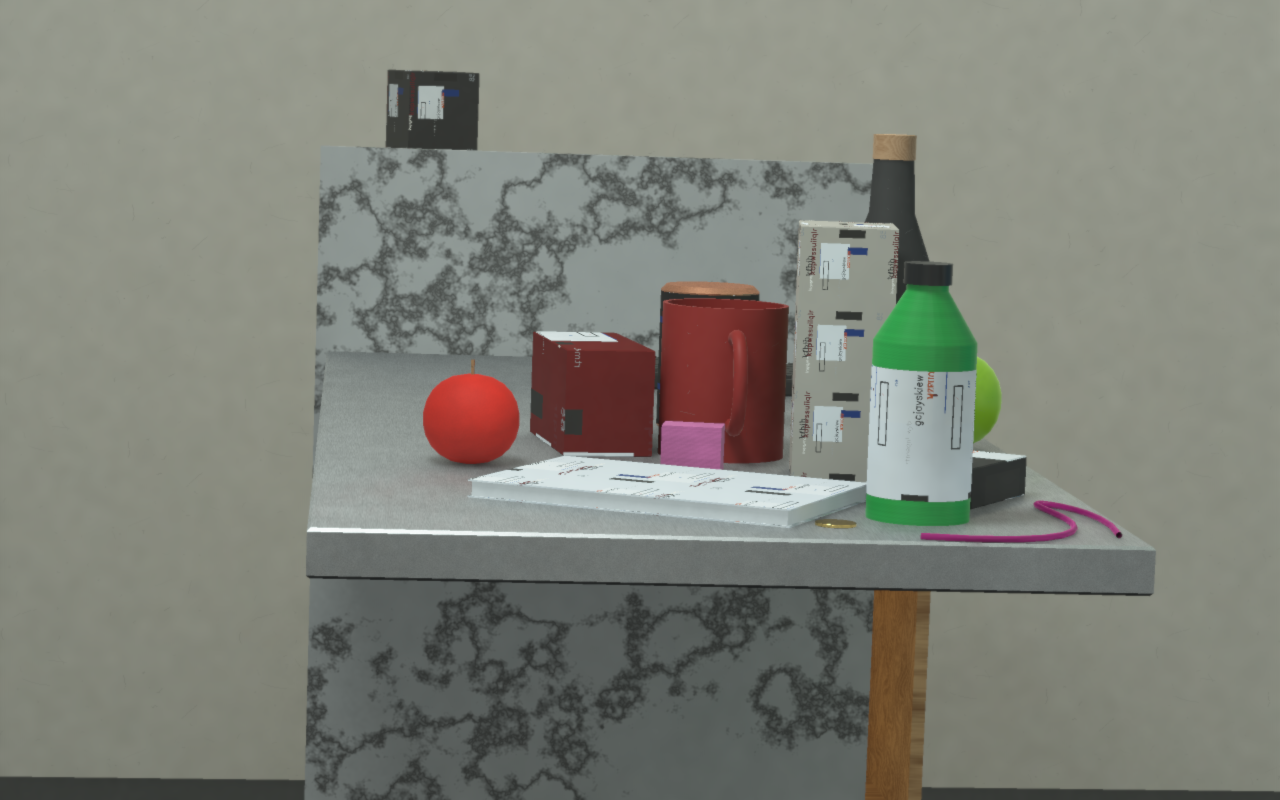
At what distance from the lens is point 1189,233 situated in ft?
15.950

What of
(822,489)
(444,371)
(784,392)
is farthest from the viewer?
(444,371)

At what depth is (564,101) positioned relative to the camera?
4743 millimetres

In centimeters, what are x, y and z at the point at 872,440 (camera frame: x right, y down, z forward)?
(14.3, 2.5, 200.0)

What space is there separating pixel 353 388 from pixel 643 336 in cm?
40.9

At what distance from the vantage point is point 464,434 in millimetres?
2168

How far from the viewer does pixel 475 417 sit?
2167mm

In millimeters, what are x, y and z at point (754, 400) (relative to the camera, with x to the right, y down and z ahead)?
(80, 0, 2253)

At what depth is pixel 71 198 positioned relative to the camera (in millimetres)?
4686

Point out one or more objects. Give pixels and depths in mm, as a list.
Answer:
- block (693, 444): 2176 mm
- book (671, 491): 2014 mm

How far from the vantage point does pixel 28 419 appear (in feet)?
15.467

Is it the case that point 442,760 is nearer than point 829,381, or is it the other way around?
point 829,381

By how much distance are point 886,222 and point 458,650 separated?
90.2 cm

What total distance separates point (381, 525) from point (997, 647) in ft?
10.135

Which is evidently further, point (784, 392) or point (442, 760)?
point (442, 760)

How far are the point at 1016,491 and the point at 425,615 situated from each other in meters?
0.979

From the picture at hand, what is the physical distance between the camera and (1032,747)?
4.925 meters

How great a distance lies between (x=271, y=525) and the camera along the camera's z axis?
4.768 m
